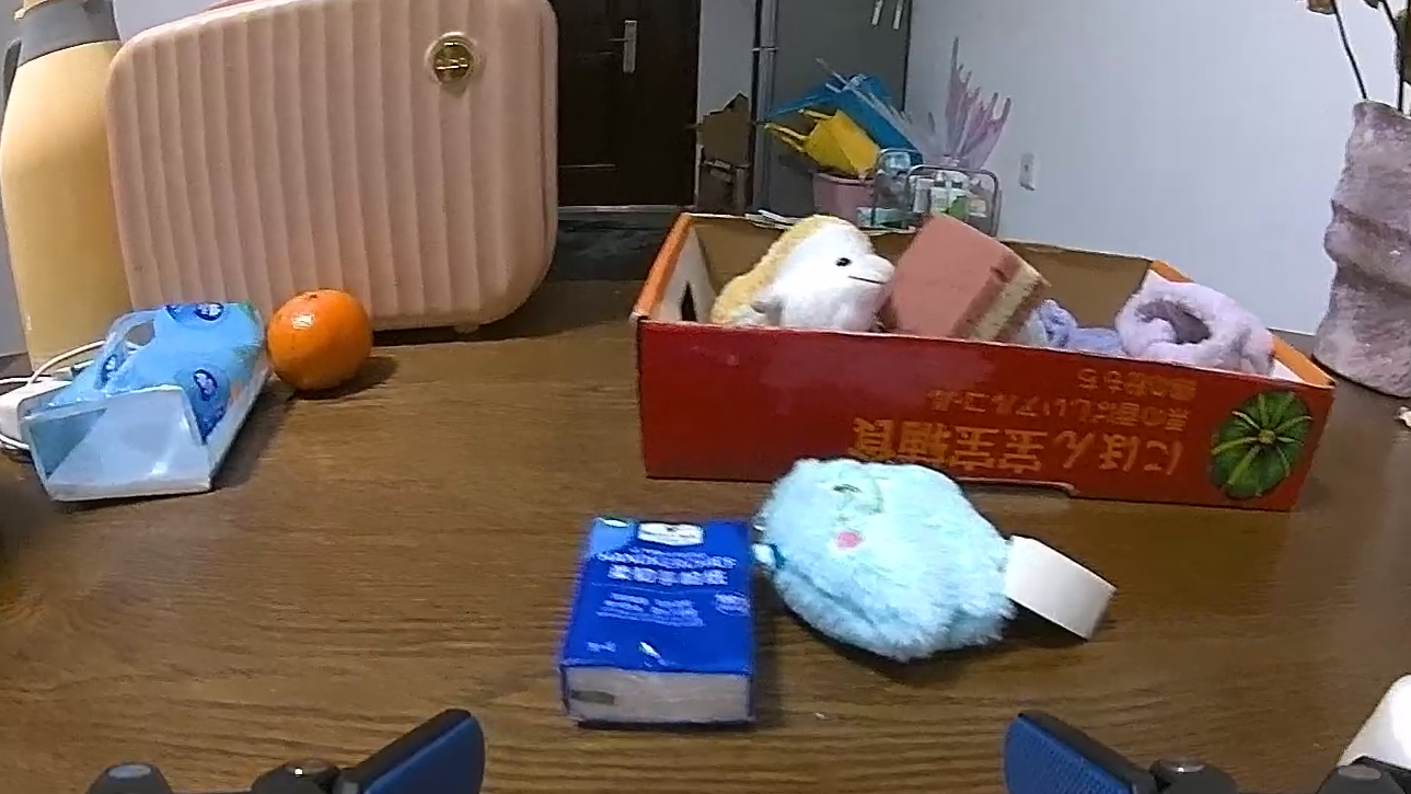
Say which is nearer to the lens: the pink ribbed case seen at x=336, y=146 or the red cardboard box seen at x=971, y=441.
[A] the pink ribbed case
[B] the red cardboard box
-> [B] the red cardboard box
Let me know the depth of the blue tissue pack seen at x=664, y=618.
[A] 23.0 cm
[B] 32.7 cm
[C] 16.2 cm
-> [A] 23.0 cm
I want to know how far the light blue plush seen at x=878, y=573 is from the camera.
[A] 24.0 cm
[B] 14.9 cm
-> [A] 24.0 cm
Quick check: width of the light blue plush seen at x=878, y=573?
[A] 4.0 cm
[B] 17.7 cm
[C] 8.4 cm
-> [C] 8.4 cm
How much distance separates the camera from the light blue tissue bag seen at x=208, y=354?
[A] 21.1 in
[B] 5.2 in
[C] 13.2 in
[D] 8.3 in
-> [C] 13.2 in
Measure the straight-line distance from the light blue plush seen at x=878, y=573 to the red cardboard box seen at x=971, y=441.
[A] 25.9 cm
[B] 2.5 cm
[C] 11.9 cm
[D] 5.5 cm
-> [C] 11.9 cm
